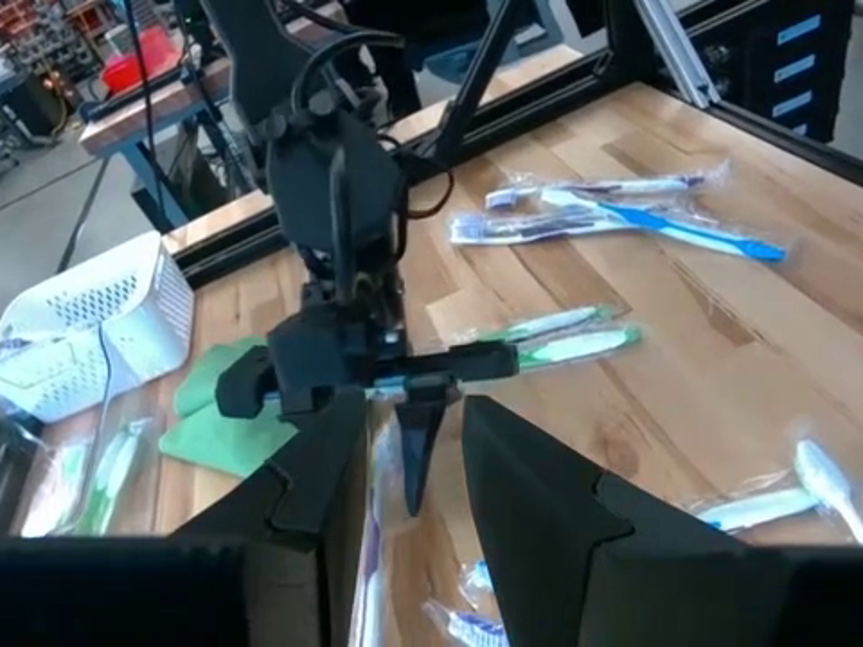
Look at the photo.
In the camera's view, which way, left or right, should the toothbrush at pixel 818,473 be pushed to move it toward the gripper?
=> Left.
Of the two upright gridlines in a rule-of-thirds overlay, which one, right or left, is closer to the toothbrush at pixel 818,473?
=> Right.
